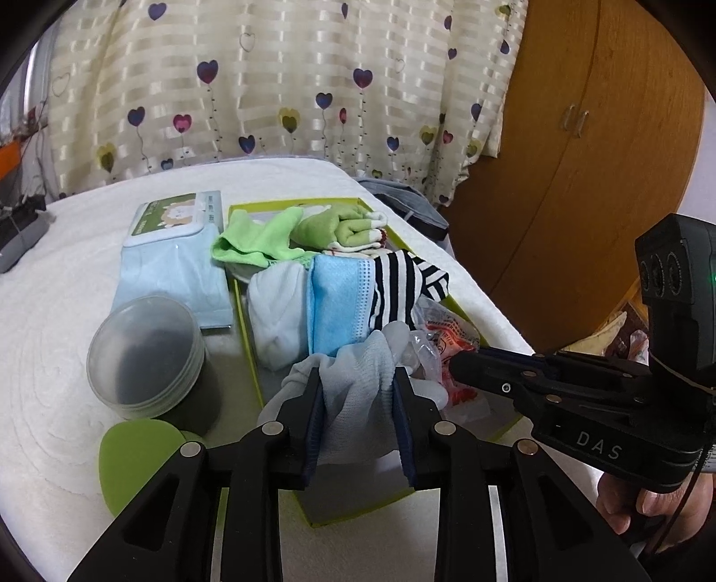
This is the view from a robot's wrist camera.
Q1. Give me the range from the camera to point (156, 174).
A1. Its depth is about 0.36 meters.

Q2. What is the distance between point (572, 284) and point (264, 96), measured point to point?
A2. Just about 1.02 meters.

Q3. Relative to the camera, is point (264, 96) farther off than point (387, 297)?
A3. Yes.

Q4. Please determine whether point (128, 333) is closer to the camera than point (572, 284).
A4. Yes.

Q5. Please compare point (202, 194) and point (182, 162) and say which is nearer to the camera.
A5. Should be point (202, 194).

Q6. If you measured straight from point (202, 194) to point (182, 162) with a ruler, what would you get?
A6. It comes to 0.49 meters.

